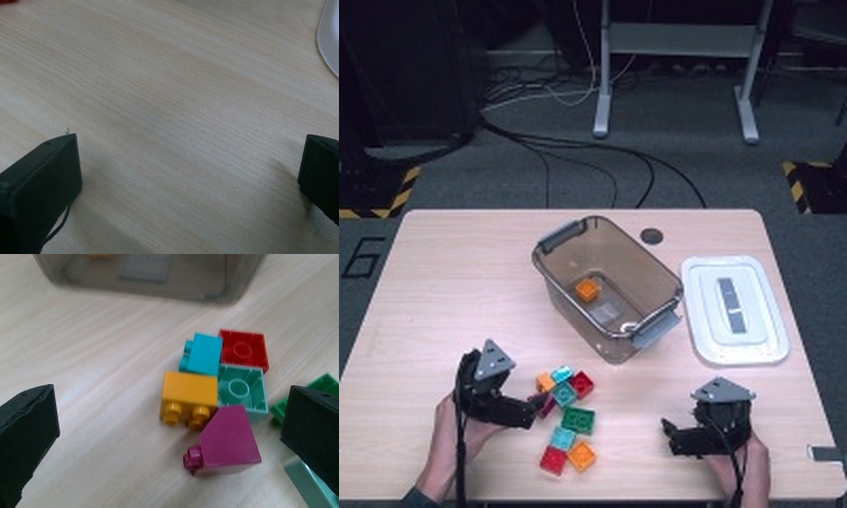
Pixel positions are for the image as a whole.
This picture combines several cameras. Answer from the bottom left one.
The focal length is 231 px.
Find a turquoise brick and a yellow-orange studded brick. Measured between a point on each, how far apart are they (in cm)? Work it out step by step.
Turquoise brick: pixel (204, 353), depth ≈ 14.7 cm
Yellow-orange studded brick: pixel (189, 395), depth ≈ 13.2 cm
Gap across the image ≈ 2.9 cm
Depth gap = 14.7 - 13.2 = 1.5 cm
Straight-line distance = √(gap across the image² + depth gap²) = √(2.9² + 1.5²) = 3.3 cm
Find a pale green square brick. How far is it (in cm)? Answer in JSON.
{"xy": [241, 391], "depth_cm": 15.1}
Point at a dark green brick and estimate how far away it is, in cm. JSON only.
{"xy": [329, 384], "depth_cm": 14.7}
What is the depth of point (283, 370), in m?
0.179
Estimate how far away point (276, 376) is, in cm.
17.6
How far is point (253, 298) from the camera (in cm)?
22.1
